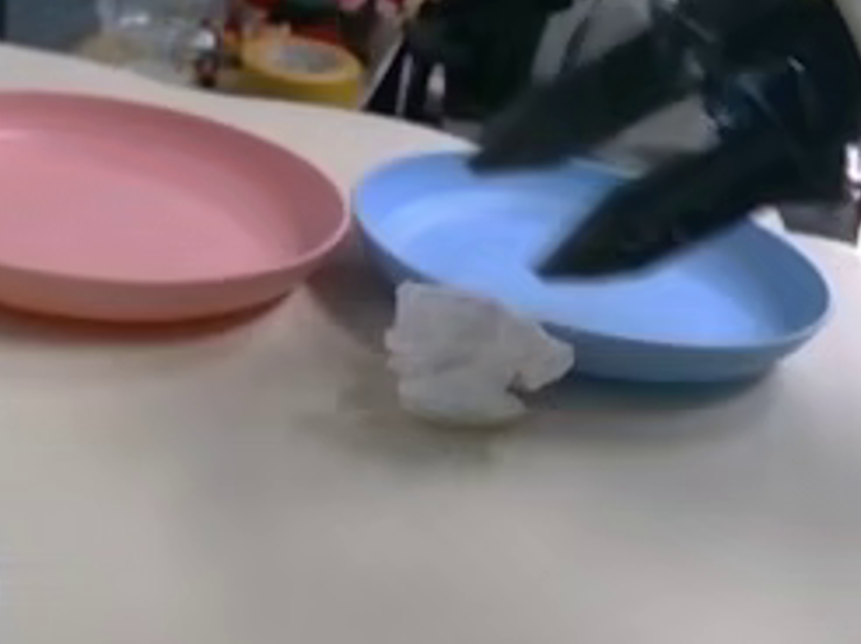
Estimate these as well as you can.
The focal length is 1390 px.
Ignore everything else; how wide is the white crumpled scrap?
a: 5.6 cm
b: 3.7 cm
a
